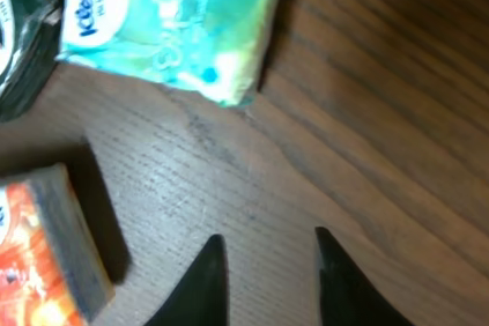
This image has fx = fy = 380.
For alignment with the orange-and-white snack packet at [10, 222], the direction of travel is left.
For the fingertips to be even with the orange-and-white snack packet, the arm must advance 5.2cm.
